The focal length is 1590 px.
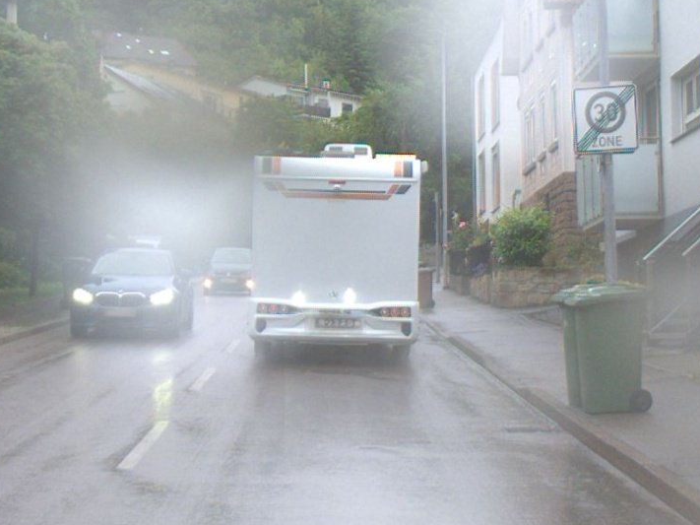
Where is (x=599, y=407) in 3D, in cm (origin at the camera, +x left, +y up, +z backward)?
(-218, -121, -1389)

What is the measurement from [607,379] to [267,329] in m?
7.15

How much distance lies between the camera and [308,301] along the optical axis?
20.4m

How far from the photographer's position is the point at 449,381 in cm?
1840

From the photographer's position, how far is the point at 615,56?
28.1 metres

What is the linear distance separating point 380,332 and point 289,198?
2.01 m

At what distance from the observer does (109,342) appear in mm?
25482

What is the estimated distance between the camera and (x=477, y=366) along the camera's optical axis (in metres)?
20.4

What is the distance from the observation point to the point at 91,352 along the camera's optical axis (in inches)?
897

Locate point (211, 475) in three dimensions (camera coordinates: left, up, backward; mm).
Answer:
(925, -1346, -10606)

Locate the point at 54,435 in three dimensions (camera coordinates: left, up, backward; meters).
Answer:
(2.37, -1.32, -12.78)

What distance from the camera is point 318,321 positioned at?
2014 centimetres

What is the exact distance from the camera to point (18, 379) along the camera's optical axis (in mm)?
18404

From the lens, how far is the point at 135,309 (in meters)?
26.4
